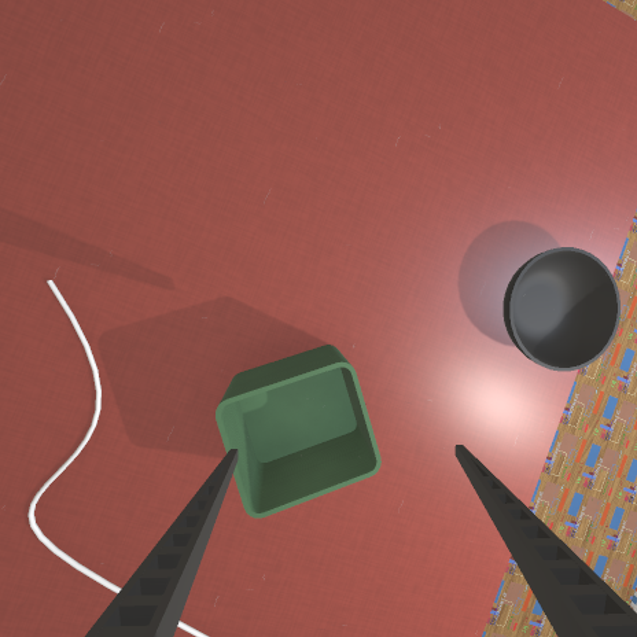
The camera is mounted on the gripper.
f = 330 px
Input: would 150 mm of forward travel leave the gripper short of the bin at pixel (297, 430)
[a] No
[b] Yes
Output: a
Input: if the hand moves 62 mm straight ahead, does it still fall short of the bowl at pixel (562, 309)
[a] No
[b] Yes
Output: b
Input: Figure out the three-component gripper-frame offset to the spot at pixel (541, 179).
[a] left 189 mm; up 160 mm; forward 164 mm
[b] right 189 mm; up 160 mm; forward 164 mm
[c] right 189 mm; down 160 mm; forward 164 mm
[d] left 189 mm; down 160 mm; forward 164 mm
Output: b
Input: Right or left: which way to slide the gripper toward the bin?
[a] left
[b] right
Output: a
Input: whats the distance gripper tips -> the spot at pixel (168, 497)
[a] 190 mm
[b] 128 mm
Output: a
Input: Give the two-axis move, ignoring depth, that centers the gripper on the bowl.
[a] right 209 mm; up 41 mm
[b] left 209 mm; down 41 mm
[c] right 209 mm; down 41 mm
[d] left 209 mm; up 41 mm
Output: a
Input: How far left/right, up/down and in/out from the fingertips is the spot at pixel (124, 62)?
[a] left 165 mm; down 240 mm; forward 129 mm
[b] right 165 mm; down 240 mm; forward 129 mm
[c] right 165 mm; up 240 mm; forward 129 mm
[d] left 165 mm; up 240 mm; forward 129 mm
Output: d
